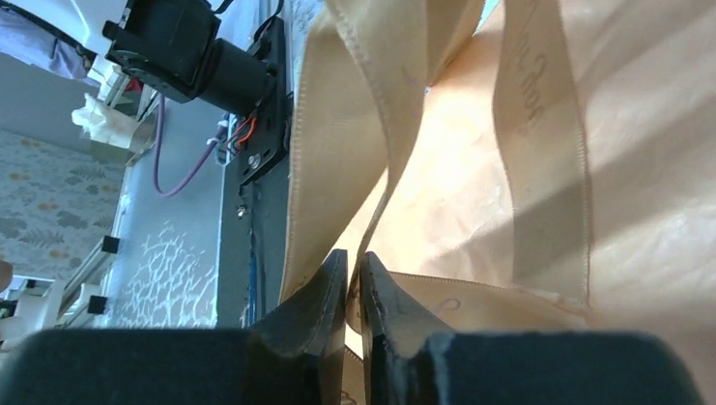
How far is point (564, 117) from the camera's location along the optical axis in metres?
0.152

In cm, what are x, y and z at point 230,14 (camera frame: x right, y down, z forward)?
(-19.4, -28.5, 63.3)

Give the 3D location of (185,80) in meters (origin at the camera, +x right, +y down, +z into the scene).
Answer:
(-0.152, -0.107, 0.365)

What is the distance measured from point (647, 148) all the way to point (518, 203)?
0.045m

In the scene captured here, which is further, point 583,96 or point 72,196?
point 72,196

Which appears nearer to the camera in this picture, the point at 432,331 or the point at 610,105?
the point at 432,331

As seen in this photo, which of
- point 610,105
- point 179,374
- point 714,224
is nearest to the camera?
point 179,374

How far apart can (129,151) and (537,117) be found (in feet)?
2.961

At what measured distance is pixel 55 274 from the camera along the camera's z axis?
1.642 meters

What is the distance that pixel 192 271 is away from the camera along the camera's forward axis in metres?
0.444

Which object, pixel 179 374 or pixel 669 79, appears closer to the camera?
pixel 179 374

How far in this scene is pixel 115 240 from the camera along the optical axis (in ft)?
2.368

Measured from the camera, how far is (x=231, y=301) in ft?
1.189

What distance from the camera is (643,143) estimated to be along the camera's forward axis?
133 mm

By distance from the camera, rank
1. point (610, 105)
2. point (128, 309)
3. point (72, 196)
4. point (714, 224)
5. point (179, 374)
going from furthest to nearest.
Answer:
point (72, 196) → point (128, 309) → point (610, 105) → point (714, 224) → point (179, 374)

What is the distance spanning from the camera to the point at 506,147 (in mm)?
171

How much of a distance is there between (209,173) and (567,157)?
1.418ft

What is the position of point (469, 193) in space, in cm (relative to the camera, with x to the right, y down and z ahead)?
(4.7, -0.4, 17.6)

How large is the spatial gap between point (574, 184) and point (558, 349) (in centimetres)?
12.6

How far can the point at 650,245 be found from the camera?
0.126 m

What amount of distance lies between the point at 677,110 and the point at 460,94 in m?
0.081

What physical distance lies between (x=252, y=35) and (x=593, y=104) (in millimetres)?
476

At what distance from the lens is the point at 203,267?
1.404 ft
